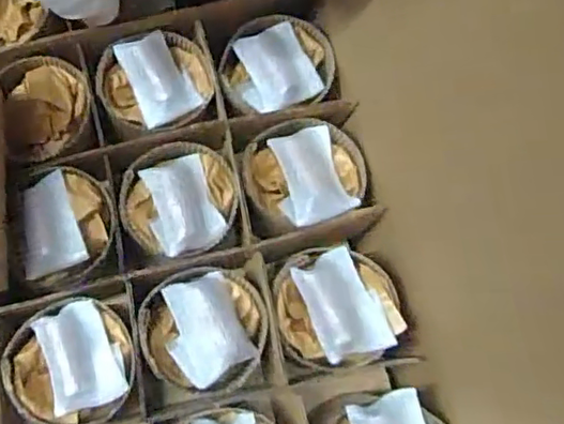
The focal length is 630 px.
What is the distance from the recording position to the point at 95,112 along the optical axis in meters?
0.462

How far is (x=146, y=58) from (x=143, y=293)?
0.176 meters

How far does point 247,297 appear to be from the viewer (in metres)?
0.459

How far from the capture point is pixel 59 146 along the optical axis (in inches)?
18.00

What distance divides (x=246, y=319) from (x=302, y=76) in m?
0.185

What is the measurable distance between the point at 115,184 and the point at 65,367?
13.0 cm

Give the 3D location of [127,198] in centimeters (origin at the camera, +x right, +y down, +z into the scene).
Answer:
(-11.4, -1.0, 45.1)

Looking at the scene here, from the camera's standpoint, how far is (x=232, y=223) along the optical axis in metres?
0.464

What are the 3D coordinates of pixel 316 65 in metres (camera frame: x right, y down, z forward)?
(0.024, -0.116, 0.506)

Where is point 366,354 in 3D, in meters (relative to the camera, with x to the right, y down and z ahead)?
(0.052, 0.094, 0.456)

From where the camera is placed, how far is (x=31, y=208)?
427 mm

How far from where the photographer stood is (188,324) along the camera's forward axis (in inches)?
17.07

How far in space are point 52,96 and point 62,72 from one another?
21mm

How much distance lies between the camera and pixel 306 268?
1.499ft

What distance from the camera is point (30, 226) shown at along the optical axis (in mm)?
423

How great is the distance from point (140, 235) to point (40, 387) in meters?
0.128

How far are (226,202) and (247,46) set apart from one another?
0.124m

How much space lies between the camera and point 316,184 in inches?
18.54
